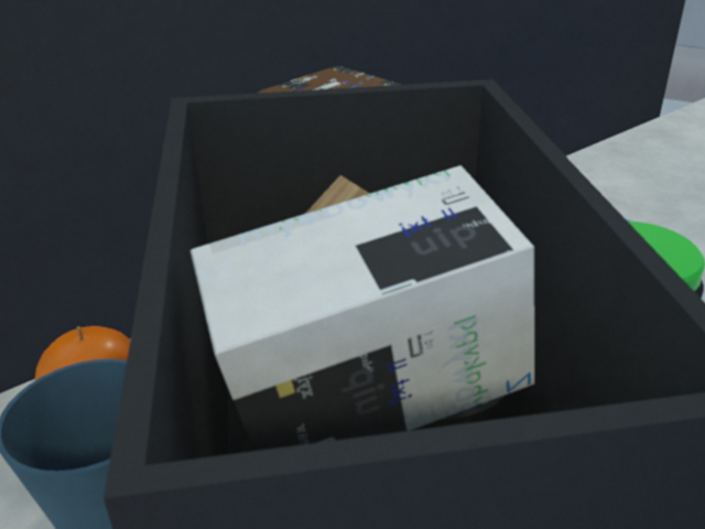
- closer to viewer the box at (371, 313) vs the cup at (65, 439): box
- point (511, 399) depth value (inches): 17.9
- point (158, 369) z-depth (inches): 9.3
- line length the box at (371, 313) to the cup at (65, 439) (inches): 11.1
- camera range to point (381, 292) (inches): 10.3
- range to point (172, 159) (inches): 14.4
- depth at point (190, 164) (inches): 16.3
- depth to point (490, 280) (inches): 10.8
